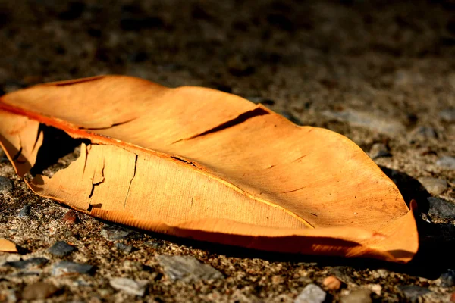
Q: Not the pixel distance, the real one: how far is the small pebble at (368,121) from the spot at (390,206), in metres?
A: ~0.071 m
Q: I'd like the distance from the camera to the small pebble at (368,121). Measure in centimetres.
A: ~25.0 cm
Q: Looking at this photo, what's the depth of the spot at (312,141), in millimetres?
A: ~199 mm
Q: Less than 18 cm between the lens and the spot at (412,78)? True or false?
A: false
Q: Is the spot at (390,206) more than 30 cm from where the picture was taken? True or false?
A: false
